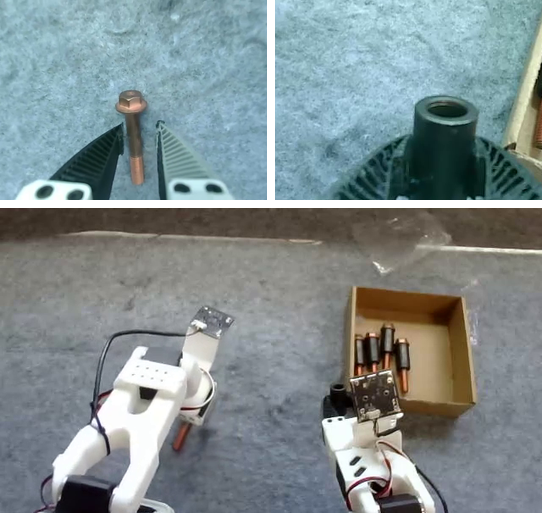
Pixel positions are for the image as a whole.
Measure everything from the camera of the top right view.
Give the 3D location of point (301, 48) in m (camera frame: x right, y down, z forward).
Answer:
(-0.061, -0.030, 0.233)

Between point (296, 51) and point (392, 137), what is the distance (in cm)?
7.8

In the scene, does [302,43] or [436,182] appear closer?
[436,182]

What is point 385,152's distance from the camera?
0.383 feet

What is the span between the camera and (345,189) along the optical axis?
0.100 metres

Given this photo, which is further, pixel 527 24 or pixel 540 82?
pixel 527 24

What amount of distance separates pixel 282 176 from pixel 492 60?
127 millimetres

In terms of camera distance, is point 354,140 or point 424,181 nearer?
point 424,181

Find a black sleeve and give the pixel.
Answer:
[445, 124]

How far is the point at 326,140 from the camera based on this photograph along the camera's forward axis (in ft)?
0.681

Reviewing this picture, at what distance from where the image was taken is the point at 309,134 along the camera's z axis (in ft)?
0.688

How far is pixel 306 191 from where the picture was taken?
197mm

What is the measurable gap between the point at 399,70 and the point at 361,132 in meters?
0.042

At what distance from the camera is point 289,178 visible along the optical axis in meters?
0.201

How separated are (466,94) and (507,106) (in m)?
0.024

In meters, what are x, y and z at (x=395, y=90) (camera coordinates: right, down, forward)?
(-0.007, -0.005, 0.218)

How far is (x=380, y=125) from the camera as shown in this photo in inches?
8.24

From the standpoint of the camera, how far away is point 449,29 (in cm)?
23.6
